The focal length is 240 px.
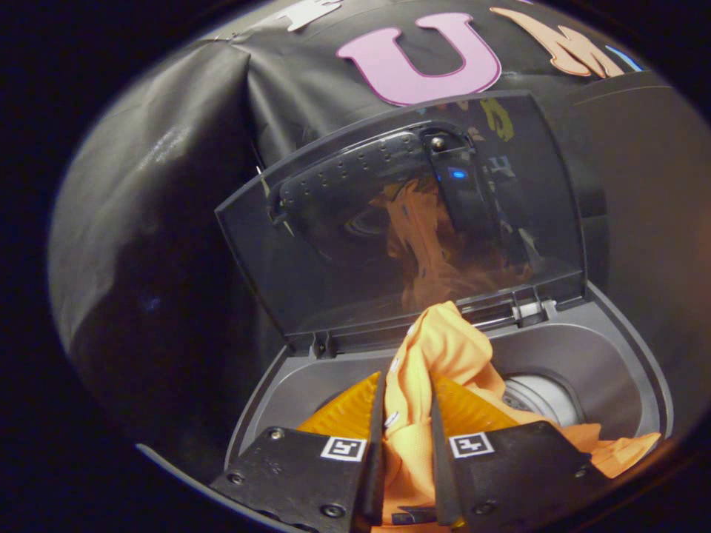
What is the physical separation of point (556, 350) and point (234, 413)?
0.481 meters

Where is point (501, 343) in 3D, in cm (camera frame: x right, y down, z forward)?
(12.6, 7.8, 17.5)

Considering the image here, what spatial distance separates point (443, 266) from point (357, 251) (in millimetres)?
77

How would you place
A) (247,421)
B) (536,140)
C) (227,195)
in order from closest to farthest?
(536,140) → (247,421) → (227,195)

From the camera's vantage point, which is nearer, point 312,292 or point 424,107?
point 424,107

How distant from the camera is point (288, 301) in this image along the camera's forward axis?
0.268 metres

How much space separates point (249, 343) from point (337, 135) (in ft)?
1.249

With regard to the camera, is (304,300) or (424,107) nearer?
(424,107)

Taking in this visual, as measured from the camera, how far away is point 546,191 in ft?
0.467

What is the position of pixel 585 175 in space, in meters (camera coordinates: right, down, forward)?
(0.399, -0.205, 0.259)

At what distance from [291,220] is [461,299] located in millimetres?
181

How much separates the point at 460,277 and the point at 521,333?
0.265 ft

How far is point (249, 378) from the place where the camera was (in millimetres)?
355

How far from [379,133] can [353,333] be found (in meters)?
0.222

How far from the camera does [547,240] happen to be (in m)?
0.156

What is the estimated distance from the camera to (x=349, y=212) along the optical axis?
202 mm

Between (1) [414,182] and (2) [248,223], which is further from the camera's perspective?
(2) [248,223]

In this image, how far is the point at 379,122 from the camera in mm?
163

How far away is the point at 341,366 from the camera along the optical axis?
0.235 meters

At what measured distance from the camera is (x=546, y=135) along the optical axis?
0.122 metres

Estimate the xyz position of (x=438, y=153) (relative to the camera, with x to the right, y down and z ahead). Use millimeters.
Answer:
(57, -100, 158)

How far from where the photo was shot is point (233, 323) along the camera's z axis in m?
0.364

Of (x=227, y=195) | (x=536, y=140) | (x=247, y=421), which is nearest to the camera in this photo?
(x=536, y=140)
